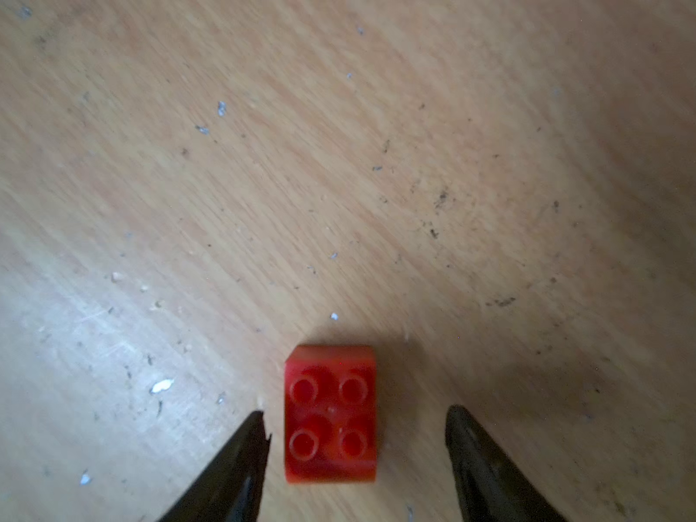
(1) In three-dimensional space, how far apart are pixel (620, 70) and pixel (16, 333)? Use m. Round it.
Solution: 0.27 m
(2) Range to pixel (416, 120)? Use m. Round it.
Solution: About 0.12 m from the camera.
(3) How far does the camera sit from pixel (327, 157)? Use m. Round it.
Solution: The depth is 0.12 m.
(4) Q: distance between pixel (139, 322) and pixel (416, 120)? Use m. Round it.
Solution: They're about 0.14 m apart.
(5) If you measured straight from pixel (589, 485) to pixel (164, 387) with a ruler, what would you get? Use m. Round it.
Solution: I'd say 0.18 m.
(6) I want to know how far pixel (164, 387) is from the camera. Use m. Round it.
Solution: 0.12 m.
